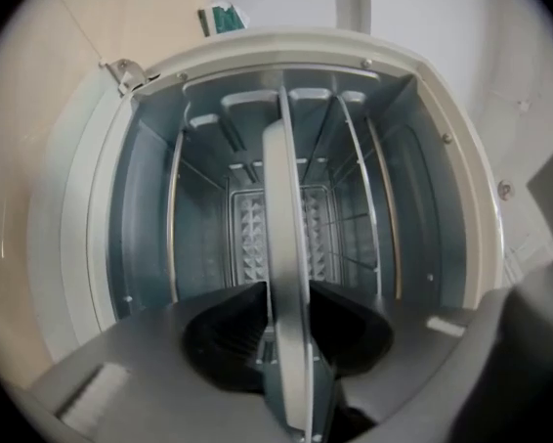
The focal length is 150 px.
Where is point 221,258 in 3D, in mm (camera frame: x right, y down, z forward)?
(-95, 64, 244)

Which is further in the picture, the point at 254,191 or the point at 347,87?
the point at 254,191

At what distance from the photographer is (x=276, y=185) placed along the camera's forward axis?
90mm

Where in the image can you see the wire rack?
(374, 229)

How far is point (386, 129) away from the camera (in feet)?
0.326

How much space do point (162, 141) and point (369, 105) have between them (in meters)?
0.194

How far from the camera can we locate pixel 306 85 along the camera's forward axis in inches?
3.13

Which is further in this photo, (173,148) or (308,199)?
(308,199)

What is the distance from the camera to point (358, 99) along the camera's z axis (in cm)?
8.6

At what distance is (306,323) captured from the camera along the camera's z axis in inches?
3.05

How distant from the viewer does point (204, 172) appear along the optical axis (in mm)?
194

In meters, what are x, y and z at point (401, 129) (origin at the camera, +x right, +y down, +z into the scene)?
(0.100, -0.073, 0.083)

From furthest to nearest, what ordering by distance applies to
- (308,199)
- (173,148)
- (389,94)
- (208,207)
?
(308,199) > (208,207) > (173,148) > (389,94)

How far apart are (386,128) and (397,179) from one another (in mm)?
48

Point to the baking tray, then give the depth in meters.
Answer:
[283, 189], 0.088 meters

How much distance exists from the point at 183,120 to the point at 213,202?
0.147 metres

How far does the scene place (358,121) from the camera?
11.1cm

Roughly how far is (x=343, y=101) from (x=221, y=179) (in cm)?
19.9

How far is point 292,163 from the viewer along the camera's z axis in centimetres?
8.7
